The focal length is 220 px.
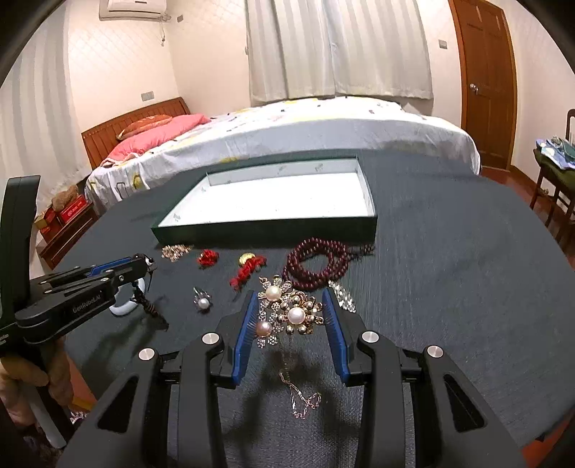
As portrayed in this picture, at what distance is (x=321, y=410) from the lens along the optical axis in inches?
4.79

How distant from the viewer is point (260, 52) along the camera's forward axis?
1433 mm

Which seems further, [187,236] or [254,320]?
[187,236]

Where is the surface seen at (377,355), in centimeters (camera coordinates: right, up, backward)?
(3.1, -4.0, -6.6)

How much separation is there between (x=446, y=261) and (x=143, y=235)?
1.592 feet

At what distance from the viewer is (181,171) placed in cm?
75.9

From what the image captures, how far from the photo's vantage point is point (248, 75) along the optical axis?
5.449 feet

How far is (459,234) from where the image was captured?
22.7cm

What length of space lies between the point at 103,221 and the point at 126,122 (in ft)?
4.780

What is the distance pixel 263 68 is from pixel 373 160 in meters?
1.793

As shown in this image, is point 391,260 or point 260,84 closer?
point 391,260

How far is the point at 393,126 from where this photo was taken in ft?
1.734

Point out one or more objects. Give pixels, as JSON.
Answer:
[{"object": "thin silver chain", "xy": [300, 394]}, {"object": "pearl ring", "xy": [202, 301]}, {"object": "silver leaf brooch", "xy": [341, 297]}]

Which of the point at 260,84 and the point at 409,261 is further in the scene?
the point at 260,84

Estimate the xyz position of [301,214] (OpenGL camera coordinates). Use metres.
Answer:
(0.016, 0.039, -0.316)

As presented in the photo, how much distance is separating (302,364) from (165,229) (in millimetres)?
268

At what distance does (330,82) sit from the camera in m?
1.513

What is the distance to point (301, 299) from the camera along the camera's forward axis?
131mm
